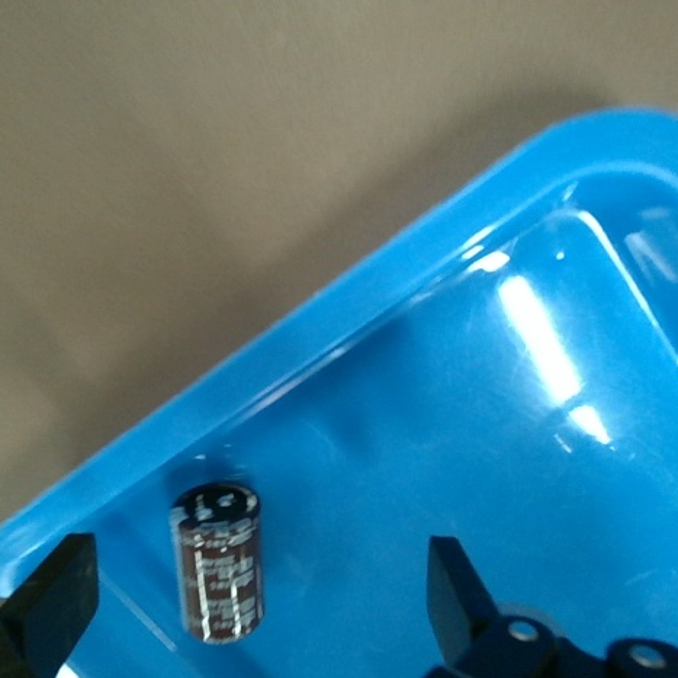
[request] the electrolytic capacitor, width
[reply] 1.1 inches
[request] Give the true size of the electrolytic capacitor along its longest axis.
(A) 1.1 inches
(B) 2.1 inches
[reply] (B) 2.1 inches
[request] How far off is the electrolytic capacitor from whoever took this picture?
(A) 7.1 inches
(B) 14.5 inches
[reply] (A) 7.1 inches
